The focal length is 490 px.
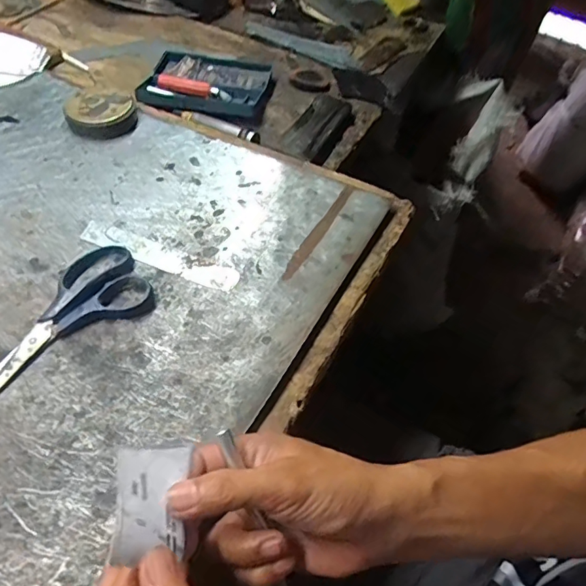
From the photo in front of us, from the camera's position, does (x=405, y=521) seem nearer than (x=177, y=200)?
Yes

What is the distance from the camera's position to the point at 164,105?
610 millimetres

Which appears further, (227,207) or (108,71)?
(108,71)

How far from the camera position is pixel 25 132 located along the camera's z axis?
55.3cm

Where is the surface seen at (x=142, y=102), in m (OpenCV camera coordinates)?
(-0.184, -0.232, 0.600)

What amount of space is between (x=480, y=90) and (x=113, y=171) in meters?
0.762

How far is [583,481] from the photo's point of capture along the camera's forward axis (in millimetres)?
316

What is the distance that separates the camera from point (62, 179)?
50.7 centimetres

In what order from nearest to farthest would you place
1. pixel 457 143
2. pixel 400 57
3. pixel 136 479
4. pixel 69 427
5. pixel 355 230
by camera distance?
pixel 136 479
pixel 69 427
pixel 355 230
pixel 400 57
pixel 457 143

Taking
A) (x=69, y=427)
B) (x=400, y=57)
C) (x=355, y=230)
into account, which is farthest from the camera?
(x=400, y=57)

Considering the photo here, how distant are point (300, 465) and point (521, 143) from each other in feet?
7.534

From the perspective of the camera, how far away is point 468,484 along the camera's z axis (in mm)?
301

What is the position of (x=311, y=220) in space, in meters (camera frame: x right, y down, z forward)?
(0.018, -0.070, 0.479)

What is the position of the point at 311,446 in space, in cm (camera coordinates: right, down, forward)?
(1.1, 9.2, 29.3)

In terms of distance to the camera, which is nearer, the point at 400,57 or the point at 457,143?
the point at 400,57

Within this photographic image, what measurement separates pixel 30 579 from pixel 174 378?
5.90 inches

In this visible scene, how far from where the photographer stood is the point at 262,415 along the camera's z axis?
1.180 ft

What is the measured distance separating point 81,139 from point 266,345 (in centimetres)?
33.9

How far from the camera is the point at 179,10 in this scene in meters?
0.798

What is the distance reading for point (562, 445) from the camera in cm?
33.7

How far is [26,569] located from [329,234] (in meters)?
0.342

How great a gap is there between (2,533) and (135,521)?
12.7cm

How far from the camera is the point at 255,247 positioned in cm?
46.1
